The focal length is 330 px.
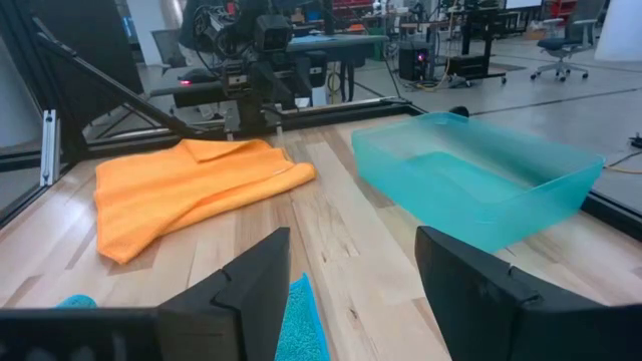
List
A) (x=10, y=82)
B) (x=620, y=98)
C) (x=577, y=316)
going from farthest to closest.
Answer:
1. (x=620, y=98)
2. (x=10, y=82)
3. (x=577, y=316)

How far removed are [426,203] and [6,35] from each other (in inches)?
27.64

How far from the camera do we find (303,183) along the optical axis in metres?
0.49

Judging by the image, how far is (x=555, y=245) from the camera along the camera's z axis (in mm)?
332

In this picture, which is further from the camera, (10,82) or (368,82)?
(368,82)

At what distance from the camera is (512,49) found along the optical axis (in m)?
5.59

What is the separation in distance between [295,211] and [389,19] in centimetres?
424.9

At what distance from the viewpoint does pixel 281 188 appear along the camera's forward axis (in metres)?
0.47

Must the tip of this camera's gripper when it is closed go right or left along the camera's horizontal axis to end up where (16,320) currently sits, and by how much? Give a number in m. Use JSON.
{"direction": "left", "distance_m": 0.043}

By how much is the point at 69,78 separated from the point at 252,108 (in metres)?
0.35

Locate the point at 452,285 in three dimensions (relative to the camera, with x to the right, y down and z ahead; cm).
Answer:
(3.3, 2.6, 8.2)

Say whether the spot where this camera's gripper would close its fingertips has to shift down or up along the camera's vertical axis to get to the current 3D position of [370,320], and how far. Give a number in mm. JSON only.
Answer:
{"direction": "down", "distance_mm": 96}

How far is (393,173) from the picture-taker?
407 mm

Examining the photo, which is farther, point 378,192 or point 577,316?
point 378,192

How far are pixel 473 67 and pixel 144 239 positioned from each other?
5.10 metres

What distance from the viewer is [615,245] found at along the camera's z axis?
325 millimetres

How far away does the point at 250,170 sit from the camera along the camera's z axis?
518mm

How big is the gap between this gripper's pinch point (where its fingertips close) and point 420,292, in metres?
0.21

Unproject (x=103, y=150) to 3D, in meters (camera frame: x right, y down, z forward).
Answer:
(-0.451, -0.065, 0.664)

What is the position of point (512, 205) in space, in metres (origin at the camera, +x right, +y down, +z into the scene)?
(0.173, 0.021, 0.294)

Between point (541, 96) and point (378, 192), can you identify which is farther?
point (541, 96)

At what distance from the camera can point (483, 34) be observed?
14.069 ft

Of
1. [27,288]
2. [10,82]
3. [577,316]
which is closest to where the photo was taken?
[577,316]

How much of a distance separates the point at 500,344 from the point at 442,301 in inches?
0.91

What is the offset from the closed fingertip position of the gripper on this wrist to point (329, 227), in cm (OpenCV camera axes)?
(-0.2, 3.5, 28.2)

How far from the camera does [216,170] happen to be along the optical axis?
0.51 meters

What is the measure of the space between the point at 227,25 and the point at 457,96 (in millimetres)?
4083
